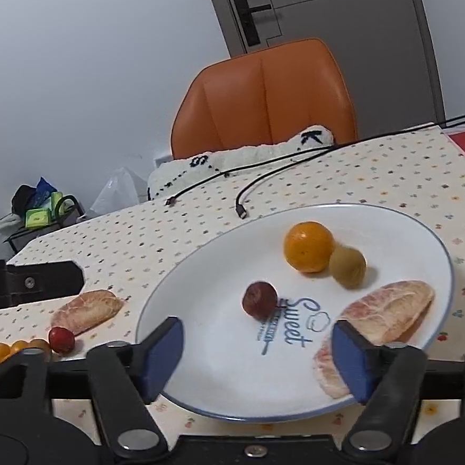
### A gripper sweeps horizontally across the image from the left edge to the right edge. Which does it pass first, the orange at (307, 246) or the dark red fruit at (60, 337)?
The dark red fruit

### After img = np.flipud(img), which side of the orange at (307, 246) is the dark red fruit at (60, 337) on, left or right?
Left

